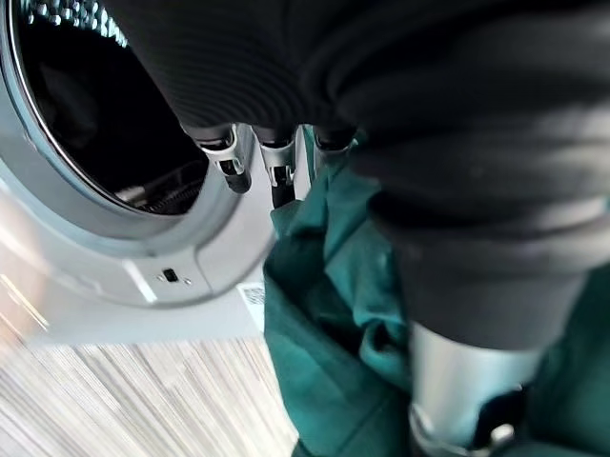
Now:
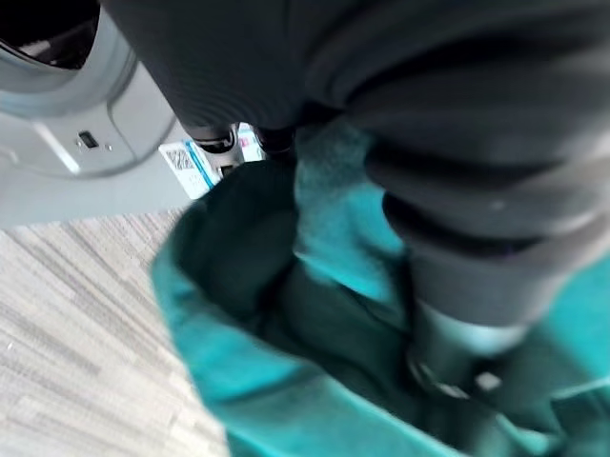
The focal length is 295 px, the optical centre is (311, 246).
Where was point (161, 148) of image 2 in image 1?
[239, 285]
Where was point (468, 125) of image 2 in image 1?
on the gripper
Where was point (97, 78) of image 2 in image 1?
[191, 228]
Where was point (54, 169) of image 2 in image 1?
[132, 299]
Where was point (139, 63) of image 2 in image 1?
[233, 216]
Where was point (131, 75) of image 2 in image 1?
[223, 226]
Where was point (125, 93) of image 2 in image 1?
[214, 240]
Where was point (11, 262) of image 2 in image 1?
[67, 372]
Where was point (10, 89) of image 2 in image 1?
[108, 233]
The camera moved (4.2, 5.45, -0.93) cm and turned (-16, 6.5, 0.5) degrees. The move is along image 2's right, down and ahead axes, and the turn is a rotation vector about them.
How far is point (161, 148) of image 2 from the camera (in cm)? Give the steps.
In image 1: (239, 285)
Lens distortion: small
Corrected for the turn = (239, 285) rotated by (16, -6.5, -0.5) degrees = (202, 203)
Disparity in y = 203 - 148 = 55 px
Pixels from centre = 203 - 246 = -43 px
Depth = (focal length * move down - pixels from centre * move ahead) / disparity = (295 * 5.45 - (-43) * (-0.93)) / 55 = (1607.75 - 39.99) / 55 = 1567.76 / 55 = 28.5 cm
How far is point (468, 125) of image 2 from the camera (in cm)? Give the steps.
In image 1: it moves with the camera, so can't triangulate
Depth ~ 5.3 cm
